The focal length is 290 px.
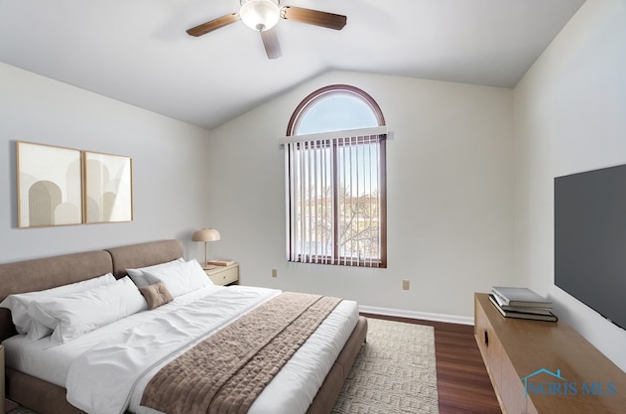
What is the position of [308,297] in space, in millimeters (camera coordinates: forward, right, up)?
(2818, -49, -883)

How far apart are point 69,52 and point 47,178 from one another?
107 cm

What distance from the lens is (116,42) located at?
2348mm

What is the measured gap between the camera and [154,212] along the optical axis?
11.6 feet

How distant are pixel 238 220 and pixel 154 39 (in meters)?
2.51

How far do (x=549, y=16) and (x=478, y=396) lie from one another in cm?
268

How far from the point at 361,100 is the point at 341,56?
0.69 m

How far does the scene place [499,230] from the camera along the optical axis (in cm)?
318

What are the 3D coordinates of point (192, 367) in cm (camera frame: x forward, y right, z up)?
(160, -67, -89)

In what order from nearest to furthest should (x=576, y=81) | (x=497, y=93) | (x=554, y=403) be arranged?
1. (x=554, y=403)
2. (x=576, y=81)
3. (x=497, y=93)

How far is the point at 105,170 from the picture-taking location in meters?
2.97

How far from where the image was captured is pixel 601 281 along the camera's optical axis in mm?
1479

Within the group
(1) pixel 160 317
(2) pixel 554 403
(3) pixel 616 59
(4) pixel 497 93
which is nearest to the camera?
(2) pixel 554 403

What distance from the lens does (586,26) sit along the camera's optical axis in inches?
68.2

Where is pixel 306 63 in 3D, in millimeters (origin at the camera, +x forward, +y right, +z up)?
(3372, -82, 1692)

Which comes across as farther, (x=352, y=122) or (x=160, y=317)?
(x=352, y=122)

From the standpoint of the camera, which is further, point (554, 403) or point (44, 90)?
point (44, 90)

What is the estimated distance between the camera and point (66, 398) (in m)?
1.67

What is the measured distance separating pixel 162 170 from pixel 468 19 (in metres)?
3.58

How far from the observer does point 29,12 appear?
192 centimetres

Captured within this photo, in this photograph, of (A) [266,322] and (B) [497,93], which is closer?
(A) [266,322]

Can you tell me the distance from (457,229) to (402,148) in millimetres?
1152

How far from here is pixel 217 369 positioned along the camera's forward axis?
1.58 m
